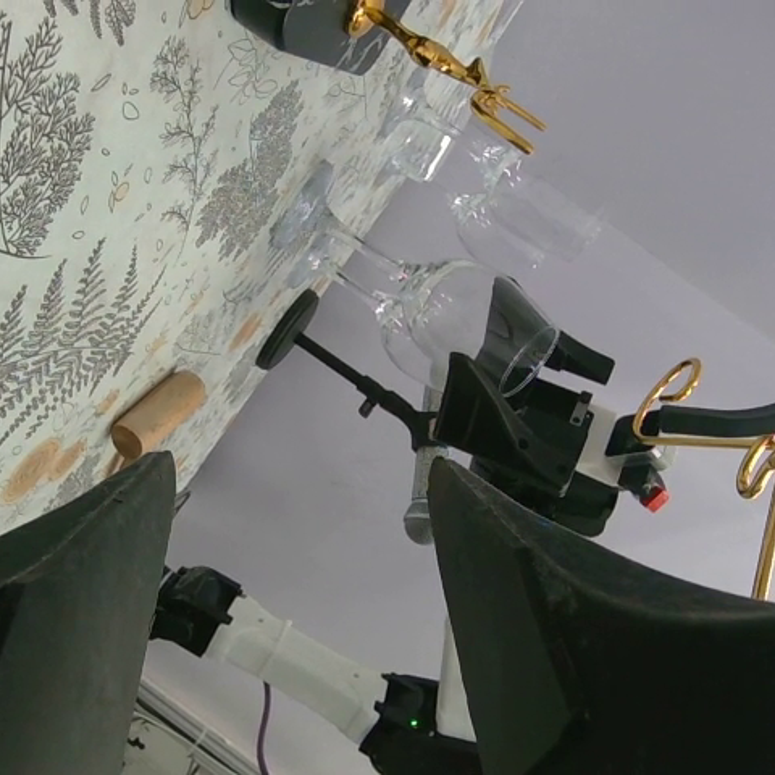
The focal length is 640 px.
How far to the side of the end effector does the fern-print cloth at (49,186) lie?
7.1 centimeters to the left
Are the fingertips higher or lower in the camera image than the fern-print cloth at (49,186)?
lower
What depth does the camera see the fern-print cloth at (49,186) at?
17.6 centimeters
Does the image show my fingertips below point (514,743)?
no
